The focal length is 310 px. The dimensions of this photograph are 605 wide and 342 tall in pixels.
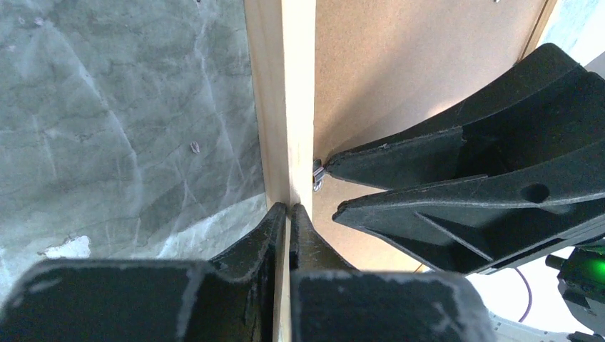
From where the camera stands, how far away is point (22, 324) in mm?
30

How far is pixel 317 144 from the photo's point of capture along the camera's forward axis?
0.157 meters

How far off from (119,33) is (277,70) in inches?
1.88

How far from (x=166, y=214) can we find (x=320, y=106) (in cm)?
8.2

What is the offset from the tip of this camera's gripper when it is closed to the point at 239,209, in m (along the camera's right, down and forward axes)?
(-0.025, 0.001, 0.002)

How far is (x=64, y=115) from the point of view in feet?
0.276

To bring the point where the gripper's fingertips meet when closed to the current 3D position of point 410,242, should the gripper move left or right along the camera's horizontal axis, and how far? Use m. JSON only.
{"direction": "right", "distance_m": 0.061}

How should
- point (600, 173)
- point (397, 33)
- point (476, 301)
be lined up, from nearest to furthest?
1. point (476, 301)
2. point (600, 173)
3. point (397, 33)

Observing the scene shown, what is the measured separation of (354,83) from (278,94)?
0.056 metres

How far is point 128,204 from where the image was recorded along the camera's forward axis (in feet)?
0.360

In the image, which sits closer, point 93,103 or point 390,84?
point 93,103

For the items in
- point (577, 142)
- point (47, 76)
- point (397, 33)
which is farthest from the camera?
point (397, 33)

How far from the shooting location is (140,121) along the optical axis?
0.099 m

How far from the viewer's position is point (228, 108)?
0.392ft

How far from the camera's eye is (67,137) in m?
0.087

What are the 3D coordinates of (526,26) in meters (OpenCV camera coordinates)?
(0.219, -0.144, 0.297)

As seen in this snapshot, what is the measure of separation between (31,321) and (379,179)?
0.158 meters

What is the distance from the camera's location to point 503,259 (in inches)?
5.72

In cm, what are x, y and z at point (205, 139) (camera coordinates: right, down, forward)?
(-3.7, -1.3, 11.9)

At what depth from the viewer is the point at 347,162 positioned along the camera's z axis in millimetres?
159

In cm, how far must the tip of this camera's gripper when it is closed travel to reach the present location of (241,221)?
2.7

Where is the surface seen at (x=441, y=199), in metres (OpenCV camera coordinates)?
(0.059, 0.011, 0.129)

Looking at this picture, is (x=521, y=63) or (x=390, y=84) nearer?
(x=521, y=63)

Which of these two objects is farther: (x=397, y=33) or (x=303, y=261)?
(x=397, y=33)

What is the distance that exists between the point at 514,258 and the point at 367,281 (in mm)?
160

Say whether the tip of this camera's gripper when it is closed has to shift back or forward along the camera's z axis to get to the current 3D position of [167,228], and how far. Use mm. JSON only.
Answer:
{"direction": "back", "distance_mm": 23}
